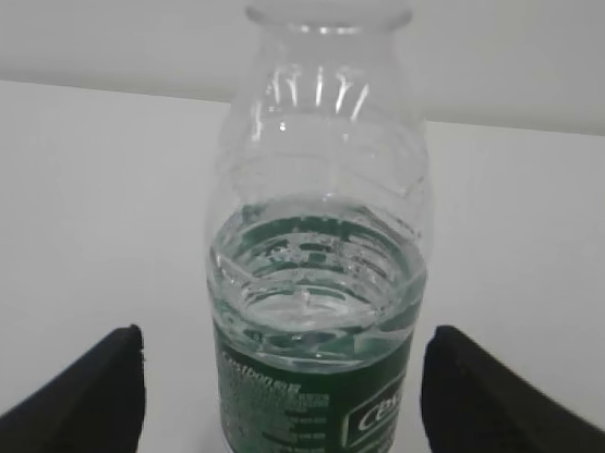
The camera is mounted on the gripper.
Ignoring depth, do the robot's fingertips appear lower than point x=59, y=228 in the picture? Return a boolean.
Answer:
True
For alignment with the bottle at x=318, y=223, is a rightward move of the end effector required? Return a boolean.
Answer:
True
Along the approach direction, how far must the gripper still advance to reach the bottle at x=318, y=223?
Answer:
186 mm
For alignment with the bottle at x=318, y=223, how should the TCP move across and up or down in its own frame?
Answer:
25 mm right and 49 mm down
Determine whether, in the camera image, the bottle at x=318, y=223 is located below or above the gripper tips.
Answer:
Above
